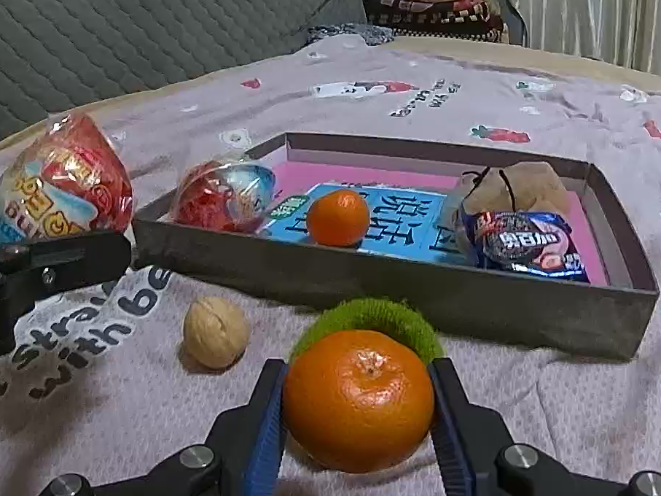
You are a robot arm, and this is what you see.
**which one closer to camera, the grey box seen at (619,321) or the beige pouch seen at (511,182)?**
The grey box.

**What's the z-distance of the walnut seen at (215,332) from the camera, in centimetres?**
19.5 centimetres.

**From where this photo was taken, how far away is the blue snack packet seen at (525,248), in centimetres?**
22.0 centimetres.

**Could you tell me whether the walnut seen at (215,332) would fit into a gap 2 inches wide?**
Yes.

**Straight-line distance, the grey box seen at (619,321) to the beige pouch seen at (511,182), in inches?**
4.7 inches.

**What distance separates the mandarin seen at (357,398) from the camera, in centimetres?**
9.4 centimetres.

